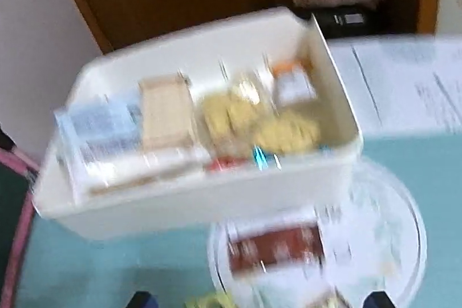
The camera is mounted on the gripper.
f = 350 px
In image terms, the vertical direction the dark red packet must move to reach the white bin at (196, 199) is up.
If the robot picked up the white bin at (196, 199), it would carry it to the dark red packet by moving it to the right in the frame.
